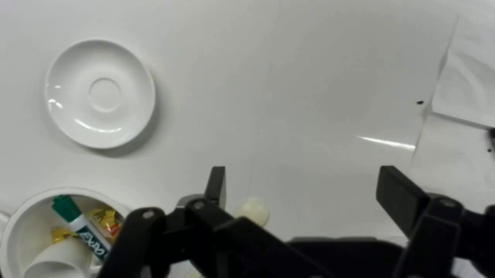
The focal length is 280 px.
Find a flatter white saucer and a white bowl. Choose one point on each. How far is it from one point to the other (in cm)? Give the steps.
Flatter white saucer: at (103, 95), depth ≈ 33.6 cm
White bowl: at (28, 228), depth ≈ 30.6 cm
Offset in the image plane ≈ 16.2 cm
Depth offset = 33.6 - 30.6 = 3.0 cm
Straight-line distance = sqrt(offset in the image plane^2 + depth offset^2) = sqrt(16.2^2 + 3.0^2) = 16.5 cm
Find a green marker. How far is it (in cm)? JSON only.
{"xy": [86, 229], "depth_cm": 31.5}
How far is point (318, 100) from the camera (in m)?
0.34
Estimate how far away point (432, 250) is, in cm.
8.2
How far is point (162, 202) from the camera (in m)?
0.35
